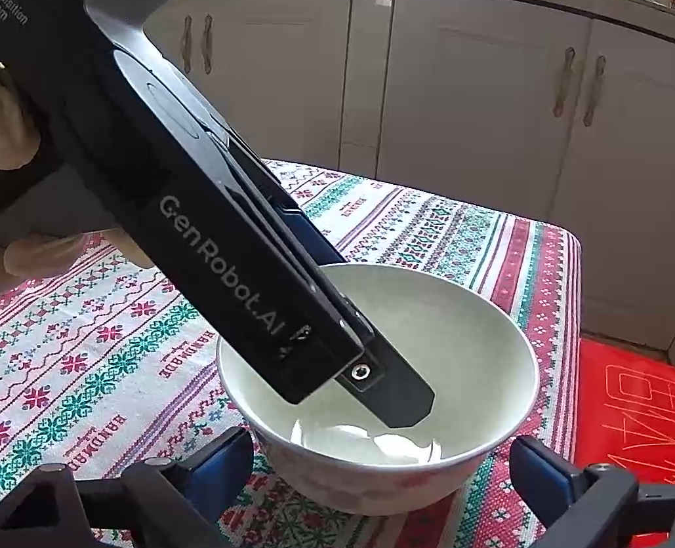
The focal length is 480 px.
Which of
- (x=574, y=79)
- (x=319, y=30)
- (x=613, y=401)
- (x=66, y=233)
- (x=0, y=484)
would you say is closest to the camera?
(x=66, y=233)

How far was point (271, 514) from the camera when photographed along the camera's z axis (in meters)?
0.158

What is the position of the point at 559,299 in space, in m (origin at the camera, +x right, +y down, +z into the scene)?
(0.144, 0.014, 0.295)

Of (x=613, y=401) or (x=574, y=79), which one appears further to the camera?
(x=574, y=79)

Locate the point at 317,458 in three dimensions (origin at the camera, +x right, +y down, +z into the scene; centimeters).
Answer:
(-0.5, 4.4, 11.2)

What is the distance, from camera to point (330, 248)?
7.93 inches

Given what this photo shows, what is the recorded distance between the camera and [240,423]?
199 millimetres

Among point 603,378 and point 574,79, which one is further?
point 574,79

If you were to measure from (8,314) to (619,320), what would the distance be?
111.0 cm

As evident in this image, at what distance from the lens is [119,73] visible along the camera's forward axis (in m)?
0.083

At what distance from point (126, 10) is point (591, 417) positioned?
0.264 m

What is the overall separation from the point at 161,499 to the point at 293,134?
105.6 centimetres

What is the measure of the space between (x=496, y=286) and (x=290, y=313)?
235mm

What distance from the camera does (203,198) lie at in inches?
3.46

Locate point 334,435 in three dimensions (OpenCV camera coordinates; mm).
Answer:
(-2, 60, 175)

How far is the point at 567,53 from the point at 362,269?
83.0cm

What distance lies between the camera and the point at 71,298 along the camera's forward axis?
0.899 ft

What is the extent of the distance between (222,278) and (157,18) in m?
1.218

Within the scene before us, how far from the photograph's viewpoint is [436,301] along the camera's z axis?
190 mm

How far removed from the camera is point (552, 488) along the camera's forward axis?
0.098m

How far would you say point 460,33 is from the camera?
84.1cm

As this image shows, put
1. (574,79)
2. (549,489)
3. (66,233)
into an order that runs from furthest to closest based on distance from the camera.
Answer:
1. (574,79)
2. (66,233)
3. (549,489)
